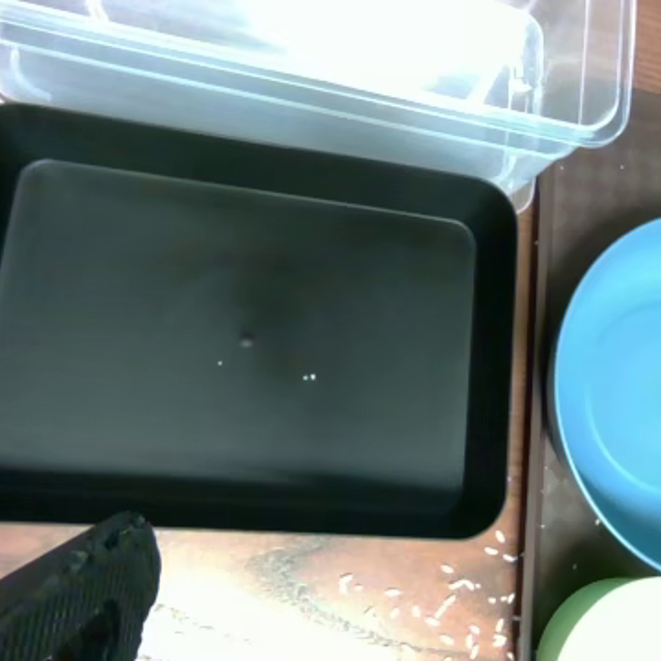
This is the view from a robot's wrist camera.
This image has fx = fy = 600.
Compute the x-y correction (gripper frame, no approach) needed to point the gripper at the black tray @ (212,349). Shift 10.3 cm left and 7.3 cm down.
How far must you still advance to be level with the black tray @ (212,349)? 20.3 cm from the fingertips.
